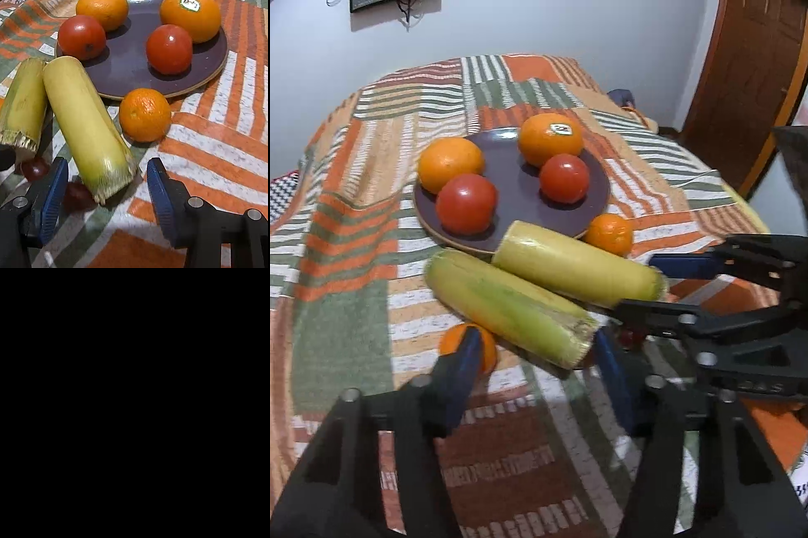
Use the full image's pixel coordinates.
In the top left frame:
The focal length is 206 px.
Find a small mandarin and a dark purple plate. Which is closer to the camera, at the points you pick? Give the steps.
Small mandarin: pixel (144, 115), depth: about 12.9 cm
Dark purple plate: pixel (135, 73), depth: about 19.7 cm
Depths: 12.9 < 19.7
Closer: small mandarin
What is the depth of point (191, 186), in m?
0.121
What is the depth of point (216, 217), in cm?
6.6
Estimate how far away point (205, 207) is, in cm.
7.2
